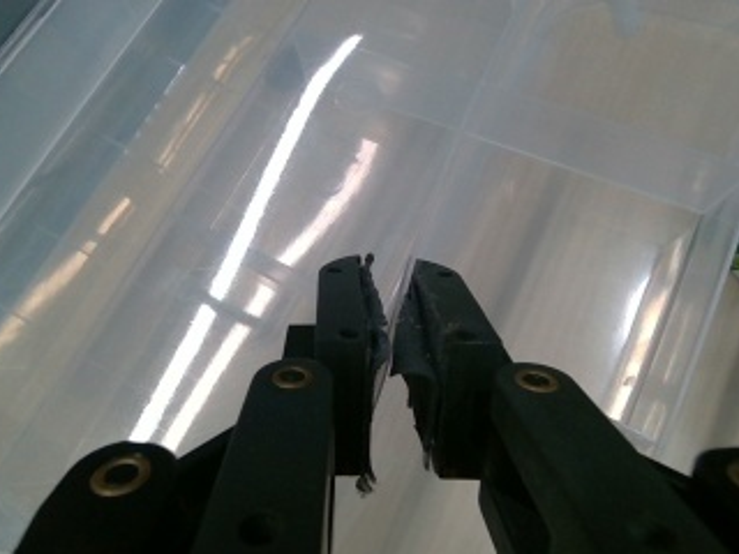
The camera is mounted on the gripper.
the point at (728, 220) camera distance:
11.0in
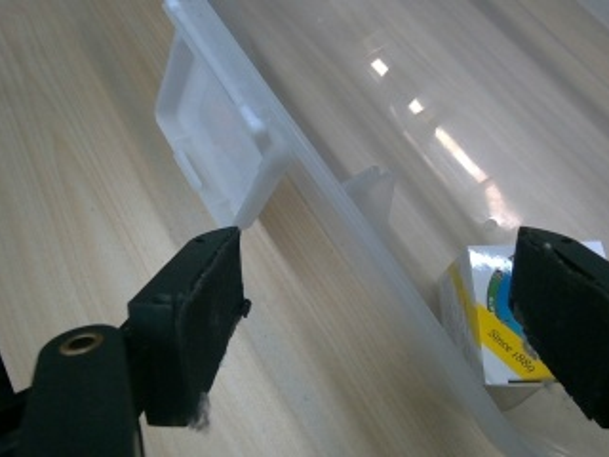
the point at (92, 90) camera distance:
10.2in
